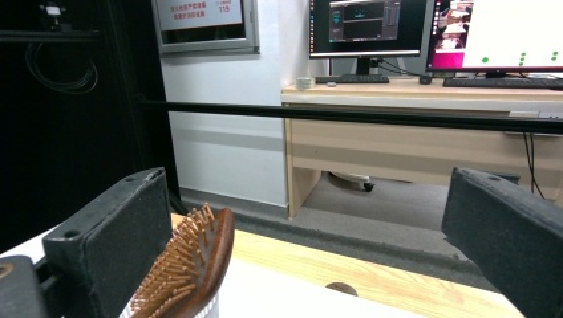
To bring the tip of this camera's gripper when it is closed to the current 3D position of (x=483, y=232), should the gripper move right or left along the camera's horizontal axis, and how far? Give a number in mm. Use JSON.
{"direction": "right", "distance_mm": 46}

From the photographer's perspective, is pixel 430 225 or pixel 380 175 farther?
pixel 430 225

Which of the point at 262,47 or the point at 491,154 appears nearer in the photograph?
the point at 491,154

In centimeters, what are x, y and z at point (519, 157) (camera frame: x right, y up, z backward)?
(92.4, 0.7, -110.7)

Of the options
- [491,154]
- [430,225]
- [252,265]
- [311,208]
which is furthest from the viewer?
[311,208]

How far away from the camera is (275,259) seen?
0.484 m

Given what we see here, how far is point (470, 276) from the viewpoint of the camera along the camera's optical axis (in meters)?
1.209

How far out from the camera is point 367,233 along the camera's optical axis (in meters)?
1.503

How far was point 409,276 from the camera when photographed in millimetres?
436

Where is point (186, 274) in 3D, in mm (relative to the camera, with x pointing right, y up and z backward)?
(-63, -78, -192)

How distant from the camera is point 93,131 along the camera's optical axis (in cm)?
139.7

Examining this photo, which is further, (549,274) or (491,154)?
(491,154)

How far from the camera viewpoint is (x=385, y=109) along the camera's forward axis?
120.6 centimetres

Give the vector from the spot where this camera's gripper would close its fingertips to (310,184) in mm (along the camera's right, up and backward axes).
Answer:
(182, -164, -1771)

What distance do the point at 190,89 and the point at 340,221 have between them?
3.644 feet

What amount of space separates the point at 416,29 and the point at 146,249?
1.660 m

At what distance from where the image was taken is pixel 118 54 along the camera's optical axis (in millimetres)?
1310

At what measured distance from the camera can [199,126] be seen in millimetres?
1673

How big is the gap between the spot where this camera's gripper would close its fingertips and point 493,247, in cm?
6.2

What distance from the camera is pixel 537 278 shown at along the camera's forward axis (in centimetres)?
6.4

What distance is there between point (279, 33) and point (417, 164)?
2.826 feet

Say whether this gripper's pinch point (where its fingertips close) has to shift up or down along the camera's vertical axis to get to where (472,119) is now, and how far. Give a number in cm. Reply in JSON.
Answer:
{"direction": "up", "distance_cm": 12.5}

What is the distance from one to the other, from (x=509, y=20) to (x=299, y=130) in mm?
1006

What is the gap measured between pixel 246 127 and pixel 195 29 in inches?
21.66

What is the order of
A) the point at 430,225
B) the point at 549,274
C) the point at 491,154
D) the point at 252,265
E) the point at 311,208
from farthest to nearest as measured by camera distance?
the point at 311,208, the point at 430,225, the point at 491,154, the point at 252,265, the point at 549,274

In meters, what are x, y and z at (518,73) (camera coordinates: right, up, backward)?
(1.058, 0.380, -1.275)

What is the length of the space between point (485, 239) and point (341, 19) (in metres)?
1.689
